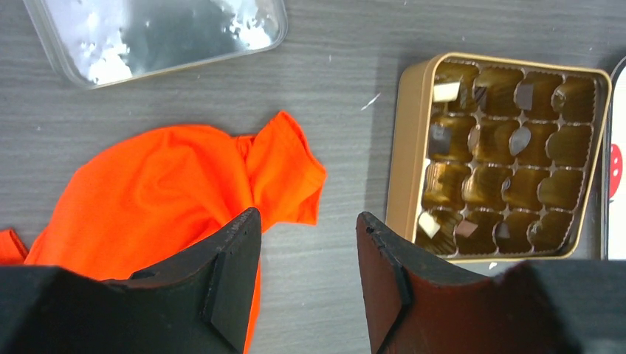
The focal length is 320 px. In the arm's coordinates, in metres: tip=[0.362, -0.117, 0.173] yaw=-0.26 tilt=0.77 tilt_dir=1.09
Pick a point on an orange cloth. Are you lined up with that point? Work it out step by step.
Orange cloth: pixel (162, 189)
Going straight down, the gripper lands at: (278, 180)
Error right in the picture: about -0.096 m
Error up in the picture: about -0.007 m
Picture right, in the arm's axes = (cos(yaw), sin(yaw)) = (cos(-0.26), sin(-0.26)) = (0.966, -0.257)
Picture up, in the arm's axes = (-sin(yaw), cos(yaw)) = (0.257, 0.966)
Move = error right * picture right + error up * picture up = -0.096 * (0.966, -0.257) + (-0.007) * (0.257, 0.966) = (-0.095, 0.018) m
Target = tip + move = (0.362, -0.117) + (-0.095, 0.018) = (0.267, -0.099) m
Distance to move = sqrt((-0.095)^2 + 0.018^2) = 0.097 m
Lined up (within 0.02 m)? 0.097 >= 0.02, so no
